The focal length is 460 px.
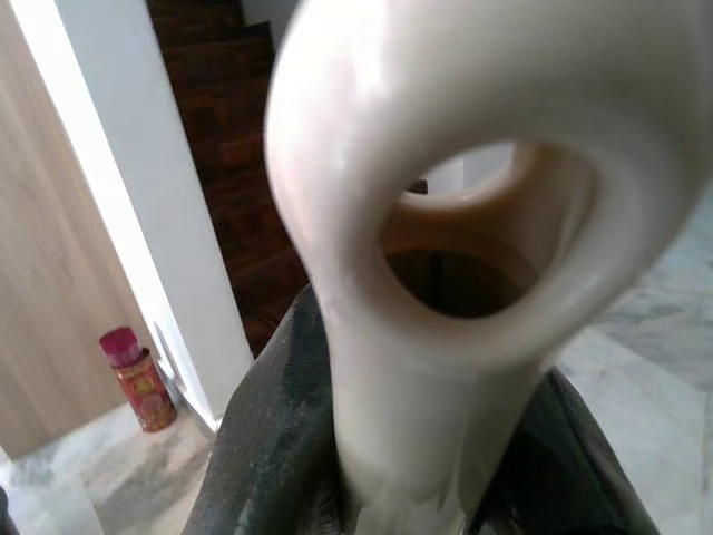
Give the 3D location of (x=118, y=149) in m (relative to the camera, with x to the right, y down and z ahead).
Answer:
(-0.419, -0.206, 0.799)

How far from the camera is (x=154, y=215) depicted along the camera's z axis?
0.854 meters

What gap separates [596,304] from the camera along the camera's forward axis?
60 mm

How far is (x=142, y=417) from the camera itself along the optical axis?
45.79 inches

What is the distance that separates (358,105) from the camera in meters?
0.056

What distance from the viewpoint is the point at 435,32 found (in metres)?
0.052

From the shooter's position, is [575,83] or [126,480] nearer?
[575,83]

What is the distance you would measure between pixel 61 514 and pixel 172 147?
833mm

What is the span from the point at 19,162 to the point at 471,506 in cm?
127.5

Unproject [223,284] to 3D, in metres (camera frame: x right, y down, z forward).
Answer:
(-0.283, 0.038, 0.964)

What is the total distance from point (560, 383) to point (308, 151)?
1.97 inches

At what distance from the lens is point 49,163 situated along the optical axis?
106.6 centimetres

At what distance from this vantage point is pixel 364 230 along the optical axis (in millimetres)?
61

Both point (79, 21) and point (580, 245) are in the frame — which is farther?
point (79, 21)

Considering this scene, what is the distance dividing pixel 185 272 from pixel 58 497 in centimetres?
62.9

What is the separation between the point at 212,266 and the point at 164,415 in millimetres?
501

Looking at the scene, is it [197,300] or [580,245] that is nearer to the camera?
[580,245]

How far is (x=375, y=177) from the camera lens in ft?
0.191

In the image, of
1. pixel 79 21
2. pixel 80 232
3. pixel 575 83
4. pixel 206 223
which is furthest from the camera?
pixel 80 232

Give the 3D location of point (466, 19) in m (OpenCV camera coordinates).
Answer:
(0.012, -0.028, 0.051)

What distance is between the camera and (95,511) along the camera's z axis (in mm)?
988

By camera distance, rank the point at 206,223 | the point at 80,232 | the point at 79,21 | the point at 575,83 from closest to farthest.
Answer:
1. the point at 575,83
2. the point at 79,21
3. the point at 206,223
4. the point at 80,232

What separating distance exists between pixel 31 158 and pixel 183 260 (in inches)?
19.13
